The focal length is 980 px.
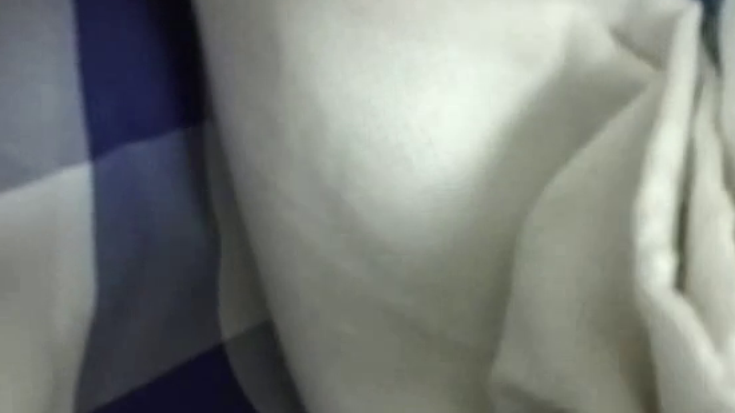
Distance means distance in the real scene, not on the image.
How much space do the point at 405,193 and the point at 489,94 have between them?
0.062 feet

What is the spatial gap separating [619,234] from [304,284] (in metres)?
0.051

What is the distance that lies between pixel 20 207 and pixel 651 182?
8.4 cm

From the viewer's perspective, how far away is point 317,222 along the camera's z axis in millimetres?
151

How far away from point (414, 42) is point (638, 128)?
34 millimetres

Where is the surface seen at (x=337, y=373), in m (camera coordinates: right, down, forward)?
(-0.005, 0.027, 0.160)

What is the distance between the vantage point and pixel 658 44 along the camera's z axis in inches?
5.56

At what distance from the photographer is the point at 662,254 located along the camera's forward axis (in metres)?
0.124

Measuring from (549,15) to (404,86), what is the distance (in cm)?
2.4

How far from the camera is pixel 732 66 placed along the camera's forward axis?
13.4 cm

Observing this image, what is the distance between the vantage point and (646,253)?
125 millimetres

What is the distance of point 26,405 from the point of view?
0.143 m

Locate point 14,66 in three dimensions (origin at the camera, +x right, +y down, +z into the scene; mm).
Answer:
(-44, -17, 136)

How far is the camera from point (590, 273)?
0.133 meters

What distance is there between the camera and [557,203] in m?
0.139

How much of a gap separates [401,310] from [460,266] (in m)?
0.012

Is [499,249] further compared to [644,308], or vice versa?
[499,249]

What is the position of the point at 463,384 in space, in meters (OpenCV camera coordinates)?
(0.015, 0.028, 0.154)

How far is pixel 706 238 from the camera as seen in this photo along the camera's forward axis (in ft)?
0.410
